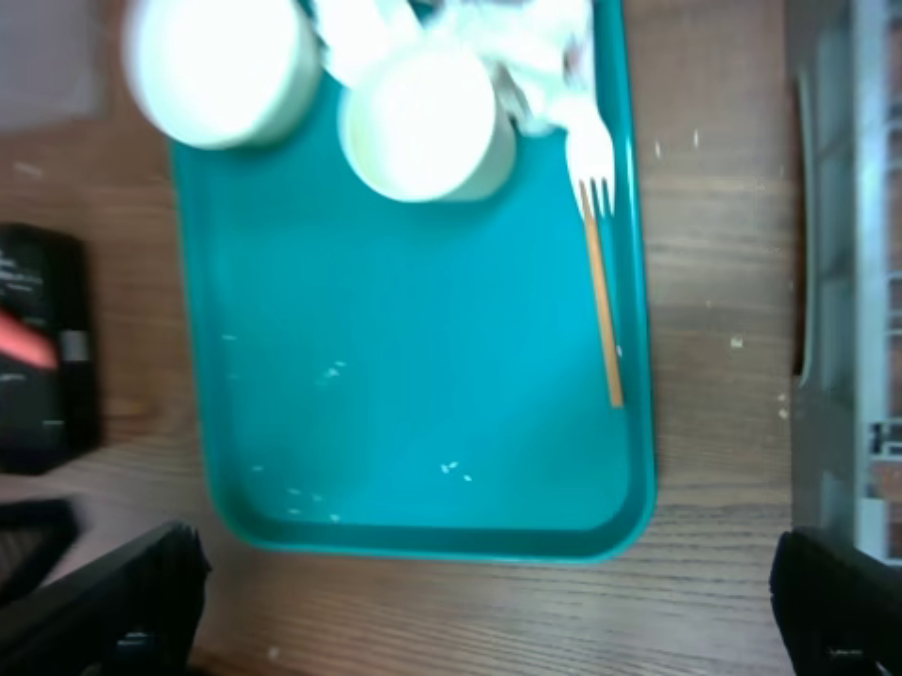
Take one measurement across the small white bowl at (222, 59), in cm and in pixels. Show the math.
Actual size ≈ 11.4 cm
Opposite edges: (126, 74), (320, 74)
Size in the image = 320 − 126 = 194 px
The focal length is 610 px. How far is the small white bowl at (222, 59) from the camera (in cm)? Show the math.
Distance = focal length × actual size ÷ size in the image = 610 × 11.4 ÷ 194 = 35.8 cm
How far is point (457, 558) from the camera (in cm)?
37.0
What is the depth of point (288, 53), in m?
0.355
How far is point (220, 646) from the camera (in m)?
0.454
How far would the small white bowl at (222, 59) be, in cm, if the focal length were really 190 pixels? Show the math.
Distance = focal length × actual size ÷ size in the image = 190 × 11.4 ÷ 194 = 11.2 cm
